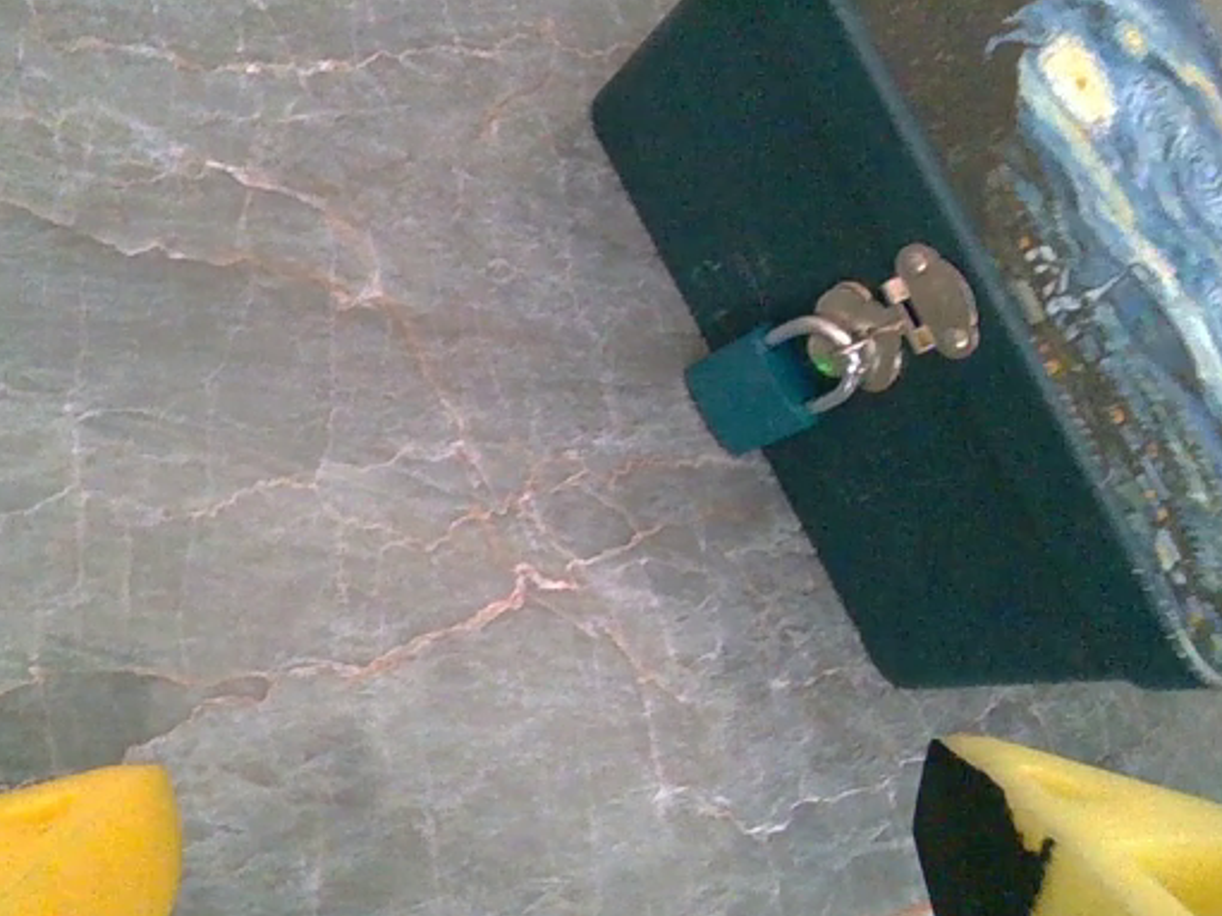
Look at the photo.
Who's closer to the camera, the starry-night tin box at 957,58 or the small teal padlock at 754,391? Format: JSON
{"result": "starry-night tin box"}
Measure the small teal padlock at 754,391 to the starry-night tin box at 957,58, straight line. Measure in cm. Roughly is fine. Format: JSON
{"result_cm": 8}
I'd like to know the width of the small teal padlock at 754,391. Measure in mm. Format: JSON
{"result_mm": 24}
